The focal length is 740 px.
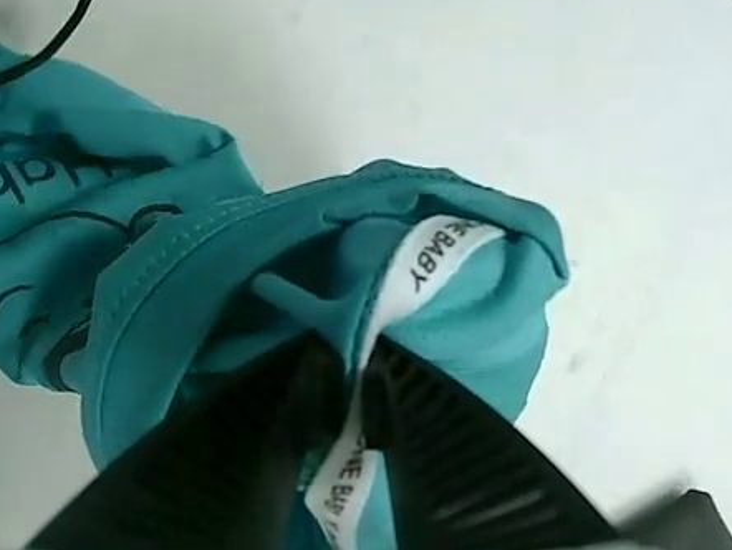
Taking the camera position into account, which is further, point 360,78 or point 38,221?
point 360,78

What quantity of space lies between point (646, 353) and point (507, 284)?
22.6 centimetres

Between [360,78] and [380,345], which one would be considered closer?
[380,345]

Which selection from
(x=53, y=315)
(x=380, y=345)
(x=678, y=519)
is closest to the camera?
(x=380, y=345)

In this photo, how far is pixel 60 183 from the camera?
275 millimetres

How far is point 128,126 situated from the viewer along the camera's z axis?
0.281 m

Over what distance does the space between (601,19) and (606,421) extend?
0.202 metres

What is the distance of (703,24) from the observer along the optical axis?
0.391 metres

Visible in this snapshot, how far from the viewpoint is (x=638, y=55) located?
0.379 m

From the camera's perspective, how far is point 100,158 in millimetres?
281

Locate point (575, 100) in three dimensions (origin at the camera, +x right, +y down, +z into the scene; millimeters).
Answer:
(105, -87, 368)

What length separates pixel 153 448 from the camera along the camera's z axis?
10.2 cm

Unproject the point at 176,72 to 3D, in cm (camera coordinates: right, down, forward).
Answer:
(-8.3, -8.9, 32.6)

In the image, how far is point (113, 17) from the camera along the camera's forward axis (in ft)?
1.060

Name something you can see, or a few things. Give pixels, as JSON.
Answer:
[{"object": "white label", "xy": [428, 255]}, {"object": "teal shirt", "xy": [173, 265]}]

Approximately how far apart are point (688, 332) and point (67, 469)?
28.6 cm

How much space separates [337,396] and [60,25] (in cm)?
25.7

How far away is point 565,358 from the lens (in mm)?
349
